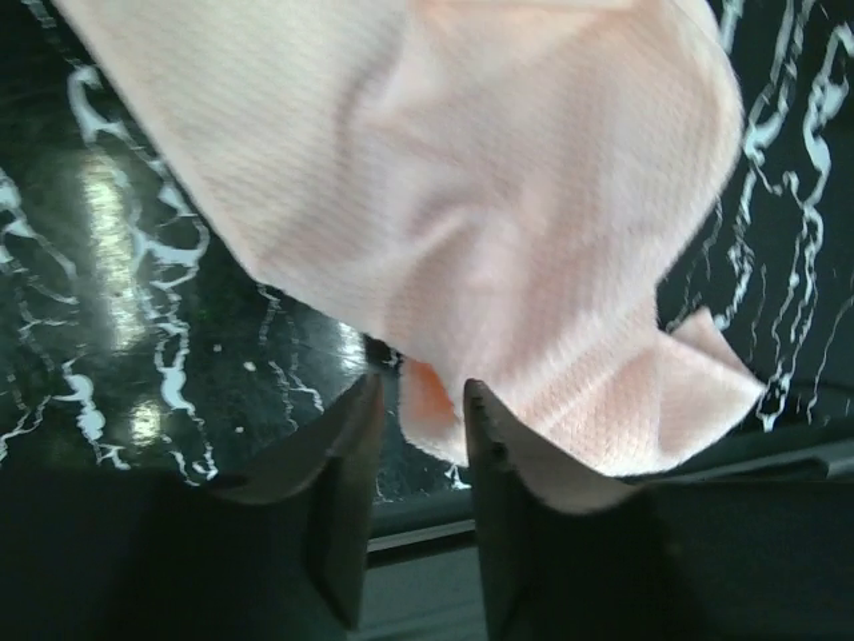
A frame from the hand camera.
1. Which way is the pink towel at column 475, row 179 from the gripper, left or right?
To center on the pink towel at column 475, row 179, the arm must translate right.
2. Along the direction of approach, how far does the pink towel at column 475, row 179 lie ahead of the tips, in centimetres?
The approach depth from the fingertips to the pink towel at column 475, row 179 is about 10.0 centimetres.
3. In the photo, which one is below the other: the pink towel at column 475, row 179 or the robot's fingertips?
The robot's fingertips appear below the pink towel at column 475, row 179 in the photo.
